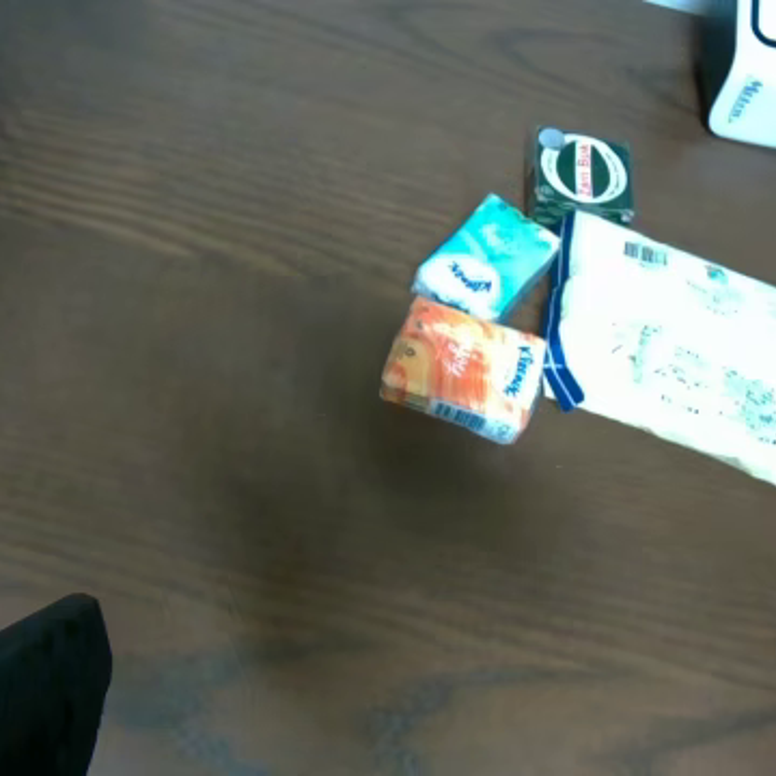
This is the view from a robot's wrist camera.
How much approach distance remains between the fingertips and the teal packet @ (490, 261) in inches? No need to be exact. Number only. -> 12
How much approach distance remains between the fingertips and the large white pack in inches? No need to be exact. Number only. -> 10
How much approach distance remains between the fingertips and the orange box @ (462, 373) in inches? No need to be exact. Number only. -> 10
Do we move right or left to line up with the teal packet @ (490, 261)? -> right
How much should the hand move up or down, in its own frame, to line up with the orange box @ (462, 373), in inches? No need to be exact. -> down by 3
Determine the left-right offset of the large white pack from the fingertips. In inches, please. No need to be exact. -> right by 5
